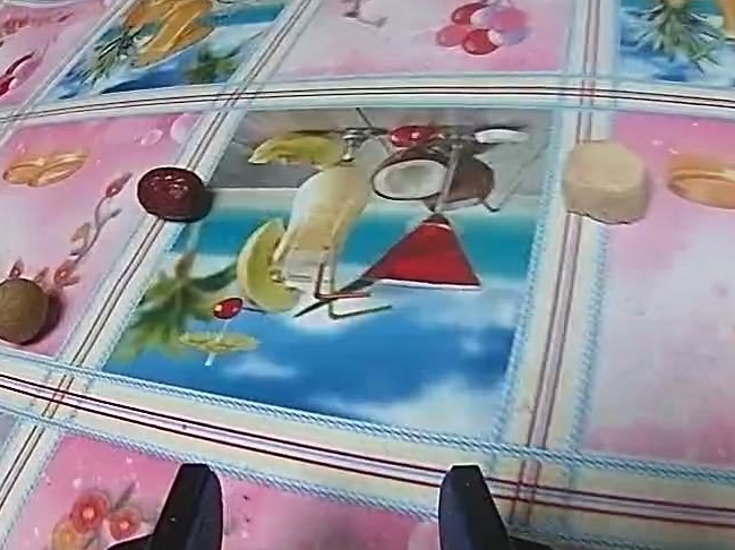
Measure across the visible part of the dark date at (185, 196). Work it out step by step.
Real size ~ 2.8 cm
Edges: (137, 191), (213, 199)
Size in the image = sqrt((213 - 137)**2 + (199 - 191)**2) = 76 px
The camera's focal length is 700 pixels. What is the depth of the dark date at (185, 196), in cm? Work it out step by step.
Distance from the camera = focal length * real size / size in the image = 700 * 2.8 / 76 = 25.8 cm
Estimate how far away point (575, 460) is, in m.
0.154
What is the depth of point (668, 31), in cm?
24.7
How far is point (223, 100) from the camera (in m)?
0.291
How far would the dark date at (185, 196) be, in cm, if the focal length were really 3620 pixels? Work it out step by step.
Distance from the camera = focal length * real size / size in the image = 3620 * 2.8 / 76 = 133.4 cm
